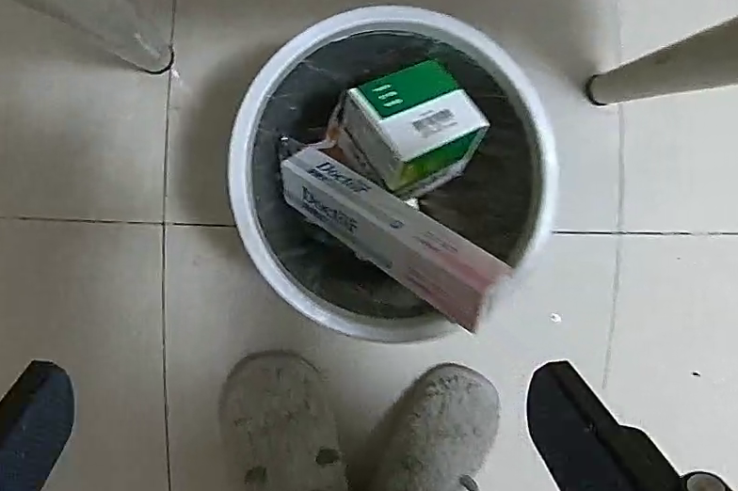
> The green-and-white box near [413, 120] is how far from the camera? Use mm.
422 mm
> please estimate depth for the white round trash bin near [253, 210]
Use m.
0.415 m
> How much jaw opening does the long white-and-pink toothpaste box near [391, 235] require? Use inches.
2.1 in
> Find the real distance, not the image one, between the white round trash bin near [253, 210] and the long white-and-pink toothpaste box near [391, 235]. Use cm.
10.0 cm
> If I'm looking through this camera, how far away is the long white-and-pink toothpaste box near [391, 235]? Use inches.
16.0 in
